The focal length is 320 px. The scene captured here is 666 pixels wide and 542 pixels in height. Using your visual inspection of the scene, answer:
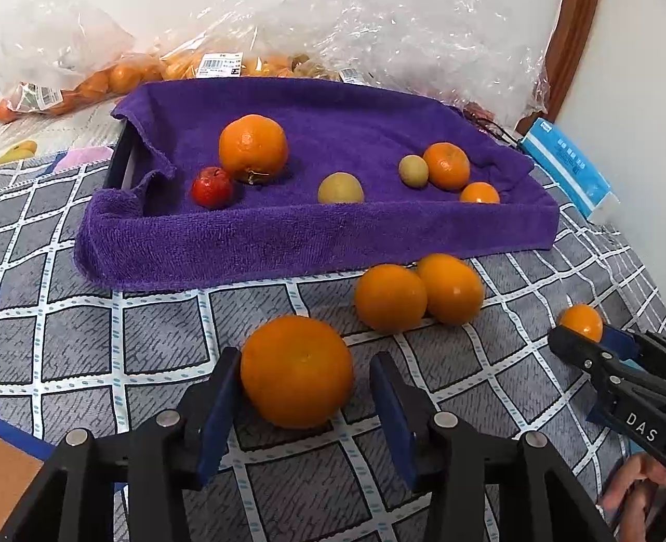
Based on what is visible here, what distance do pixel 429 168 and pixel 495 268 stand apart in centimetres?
9.3

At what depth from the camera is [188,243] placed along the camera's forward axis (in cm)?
11.9

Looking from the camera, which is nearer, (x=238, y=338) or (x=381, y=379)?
(x=381, y=379)

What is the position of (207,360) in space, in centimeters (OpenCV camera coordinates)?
(-4.9, 3.5, 11.5)

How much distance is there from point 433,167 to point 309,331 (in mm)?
185

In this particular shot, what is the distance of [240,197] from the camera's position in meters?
0.18

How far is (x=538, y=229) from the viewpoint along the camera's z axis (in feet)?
0.72

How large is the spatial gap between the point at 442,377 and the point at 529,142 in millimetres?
417

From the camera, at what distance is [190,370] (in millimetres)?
111

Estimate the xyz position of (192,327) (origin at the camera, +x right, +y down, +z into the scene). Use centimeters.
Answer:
(-5.8, 2.4, 12.3)

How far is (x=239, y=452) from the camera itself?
0.09 m

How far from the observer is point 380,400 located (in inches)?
3.78

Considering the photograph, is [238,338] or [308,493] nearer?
[308,493]

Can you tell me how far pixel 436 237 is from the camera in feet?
0.57

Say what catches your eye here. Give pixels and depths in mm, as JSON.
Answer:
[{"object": "red fruit", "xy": [211, 186], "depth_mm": 158}, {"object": "large orange", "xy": [297, 371], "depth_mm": 96}, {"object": "checked cloth", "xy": [157, 332], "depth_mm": 117}]

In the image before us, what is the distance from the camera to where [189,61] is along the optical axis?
29.9cm

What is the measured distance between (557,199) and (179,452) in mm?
421

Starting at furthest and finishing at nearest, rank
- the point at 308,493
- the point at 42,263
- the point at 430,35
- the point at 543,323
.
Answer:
the point at 430,35
the point at 543,323
the point at 42,263
the point at 308,493
